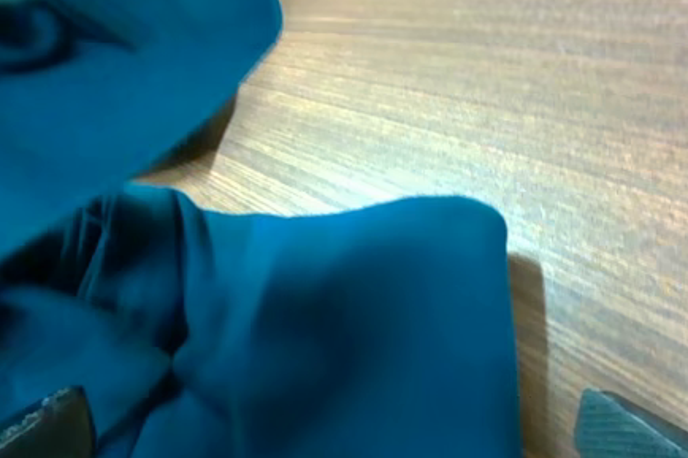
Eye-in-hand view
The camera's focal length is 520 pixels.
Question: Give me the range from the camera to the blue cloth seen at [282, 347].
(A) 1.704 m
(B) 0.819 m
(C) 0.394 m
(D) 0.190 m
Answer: D

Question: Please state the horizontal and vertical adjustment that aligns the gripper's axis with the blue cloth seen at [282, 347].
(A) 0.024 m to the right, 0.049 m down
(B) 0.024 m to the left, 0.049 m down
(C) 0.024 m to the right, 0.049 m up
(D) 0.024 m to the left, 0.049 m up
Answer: B

